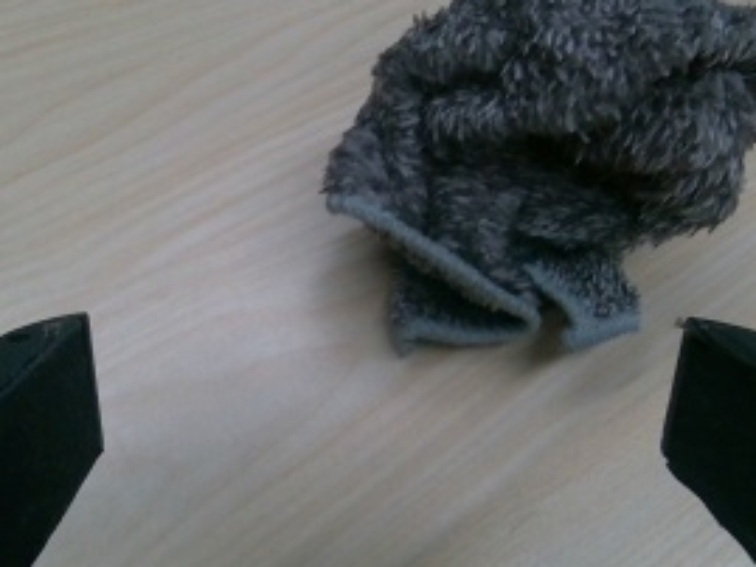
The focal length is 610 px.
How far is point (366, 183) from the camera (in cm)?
15.3
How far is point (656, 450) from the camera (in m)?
0.159
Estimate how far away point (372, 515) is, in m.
0.146
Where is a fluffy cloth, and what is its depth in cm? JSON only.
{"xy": [569, 108], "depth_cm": 12.9}
